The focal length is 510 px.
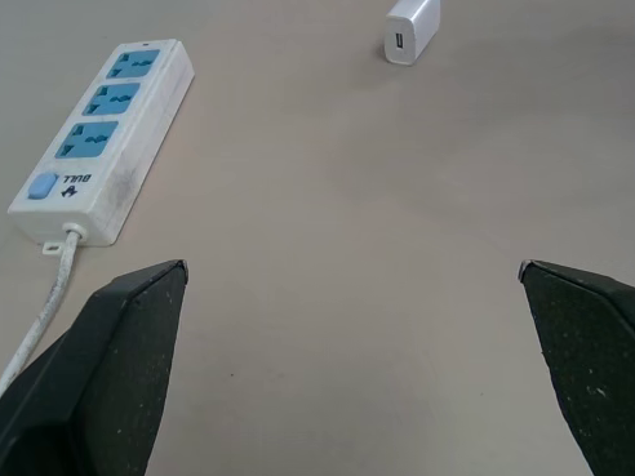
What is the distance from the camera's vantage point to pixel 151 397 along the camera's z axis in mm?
80

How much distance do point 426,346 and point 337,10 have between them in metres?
0.298

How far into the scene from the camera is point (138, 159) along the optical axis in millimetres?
313

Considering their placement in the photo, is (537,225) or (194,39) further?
(194,39)

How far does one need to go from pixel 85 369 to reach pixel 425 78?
319 mm

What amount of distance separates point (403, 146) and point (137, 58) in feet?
0.635

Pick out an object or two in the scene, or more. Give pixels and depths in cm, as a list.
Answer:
- charger [412,23]: 32.8 cm
- strip [106,139]: 30.0 cm

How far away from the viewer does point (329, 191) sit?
28.8 centimetres

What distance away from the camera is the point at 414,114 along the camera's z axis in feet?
1.042

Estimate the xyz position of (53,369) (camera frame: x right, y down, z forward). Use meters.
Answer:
(-0.033, 0.016, 0.062)

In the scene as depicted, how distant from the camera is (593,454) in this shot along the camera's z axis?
81 millimetres

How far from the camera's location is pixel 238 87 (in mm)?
367

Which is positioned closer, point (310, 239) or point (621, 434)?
point (621, 434)

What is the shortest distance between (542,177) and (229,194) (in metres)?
0.174

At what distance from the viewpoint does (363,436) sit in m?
0.203

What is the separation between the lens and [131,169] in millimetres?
306

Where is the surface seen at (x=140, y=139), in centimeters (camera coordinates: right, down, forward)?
(-11.0, -6.1, 31.4)

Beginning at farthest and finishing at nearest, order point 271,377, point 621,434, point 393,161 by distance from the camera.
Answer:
point 393,161
point 271,377
point 621,434
